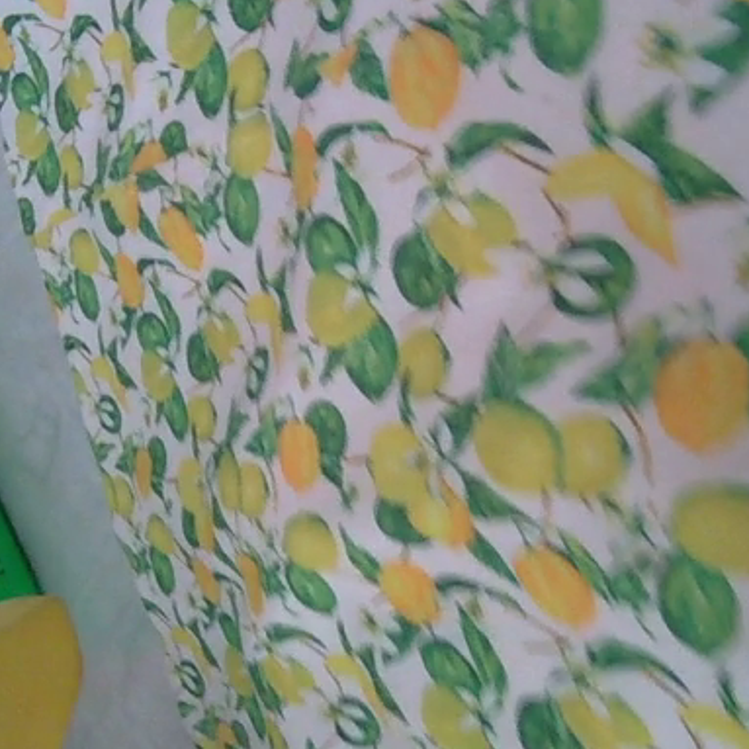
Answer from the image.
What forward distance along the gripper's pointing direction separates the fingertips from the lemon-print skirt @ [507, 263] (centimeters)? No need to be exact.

Roughly 11 cm ahead of the tips.

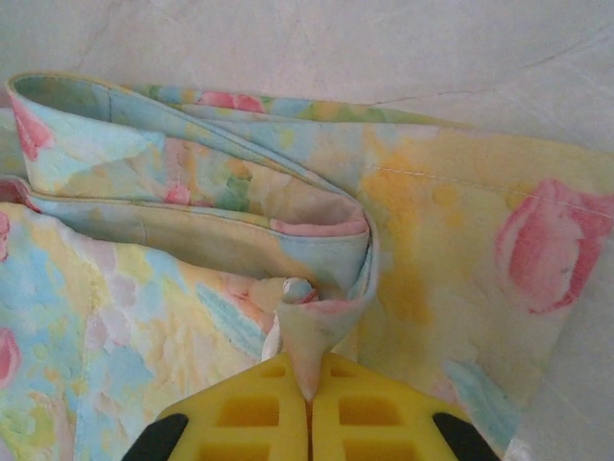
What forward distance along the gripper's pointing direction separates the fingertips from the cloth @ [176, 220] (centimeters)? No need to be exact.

Roughly 5 cm ahead of the tips.

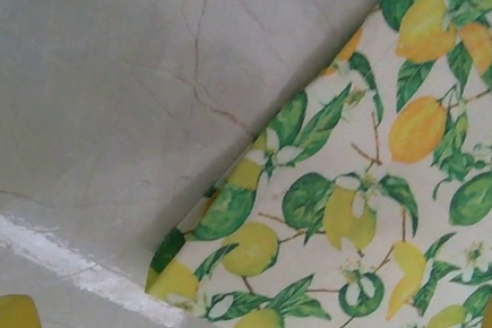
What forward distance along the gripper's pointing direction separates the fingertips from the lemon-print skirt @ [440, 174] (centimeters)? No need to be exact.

Roughly 7 cm ahead of the tips.

